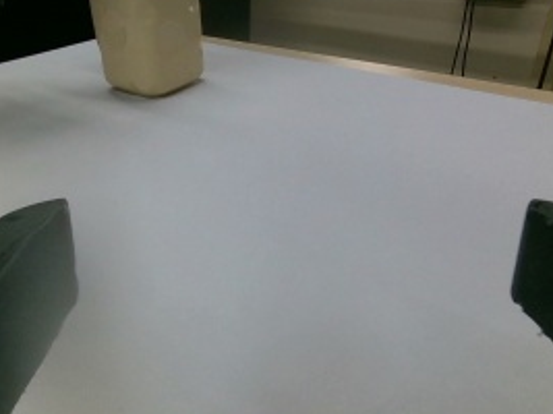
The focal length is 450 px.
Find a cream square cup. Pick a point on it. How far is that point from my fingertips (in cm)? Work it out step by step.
Where the fingertips would meet: pixel (287, 210), depth ≈ 11.2 cm
Cream square cup: pixel (143, 3), depth ≈ 38.1 cm
Ahead = object depth − fingertip depth = 38.1 − 11.2 = 26.9 cm
Right of the fingertips ≈ -10.0 cm
Down from the fingertips ≈ -16.0 cm
Distance = √(ahead² + right² + down²) = √(26.9² + (-10.0)² + (-16.0)²) = 32.9 cm
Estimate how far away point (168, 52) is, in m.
0.414
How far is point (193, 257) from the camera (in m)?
0.229
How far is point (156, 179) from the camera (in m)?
0.297
